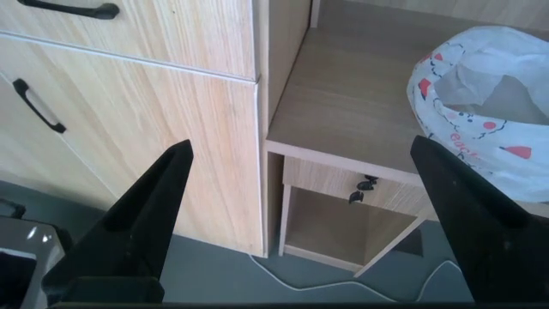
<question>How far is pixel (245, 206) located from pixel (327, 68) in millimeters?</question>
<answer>345</answer>
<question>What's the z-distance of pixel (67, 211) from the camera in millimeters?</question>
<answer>1116</answer>
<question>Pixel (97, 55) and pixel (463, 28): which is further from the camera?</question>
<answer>pixel (463, 28)</answer>
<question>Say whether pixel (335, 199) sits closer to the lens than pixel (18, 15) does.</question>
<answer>Nope</answer>
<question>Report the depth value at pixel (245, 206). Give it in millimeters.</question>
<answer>650</answer>
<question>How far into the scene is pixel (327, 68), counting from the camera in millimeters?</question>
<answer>544</answer>
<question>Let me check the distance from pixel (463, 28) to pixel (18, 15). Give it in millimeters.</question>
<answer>821</answer>
